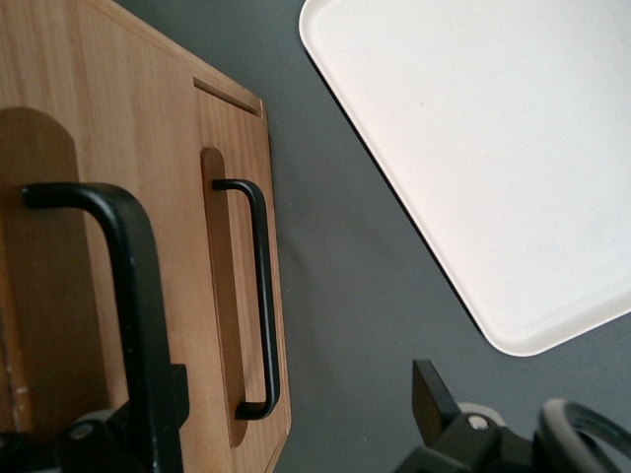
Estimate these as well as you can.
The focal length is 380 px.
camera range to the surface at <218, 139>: 10.4in
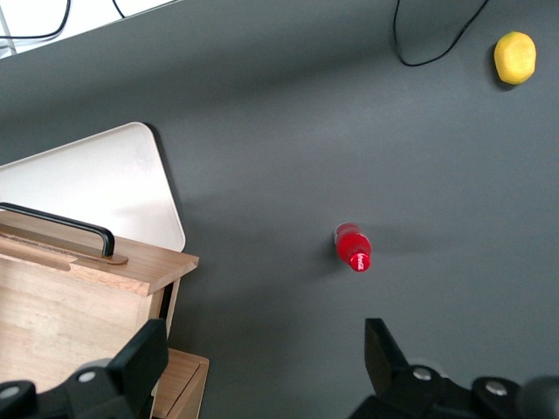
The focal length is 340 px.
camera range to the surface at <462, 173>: 23.6in
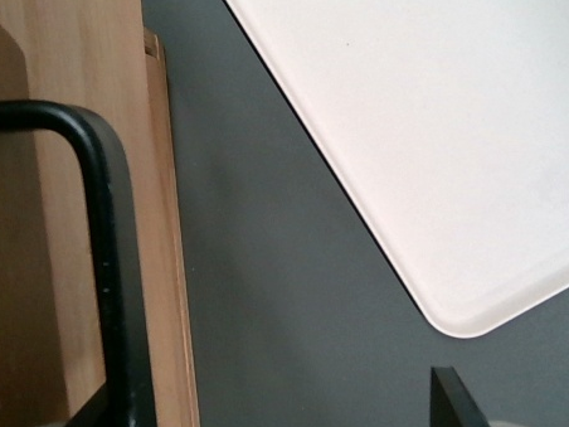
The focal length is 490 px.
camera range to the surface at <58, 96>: 6.5in
